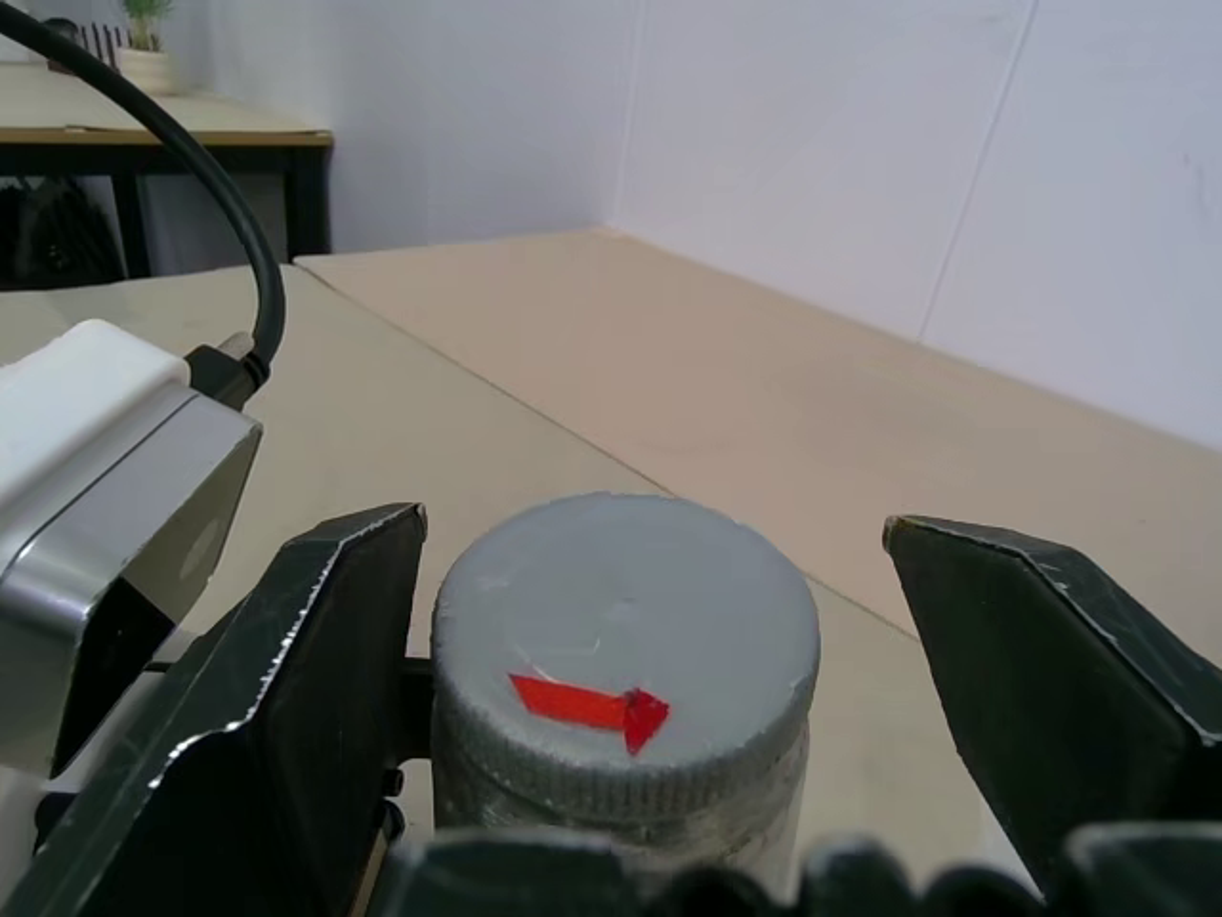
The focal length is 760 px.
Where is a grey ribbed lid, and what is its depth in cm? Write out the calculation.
Location: (627, 612)
Edge pixels: (434, 658), (818, 658)
Size in pixels = 818 - 434 = 384 px
Physical size ~ 4.0 cm
Depth = focal length * physical size / size in pixels = 760 * 4.0 / 384 = 7.9 cm
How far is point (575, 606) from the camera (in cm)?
8.2
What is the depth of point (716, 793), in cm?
7.1
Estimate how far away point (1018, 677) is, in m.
0.07
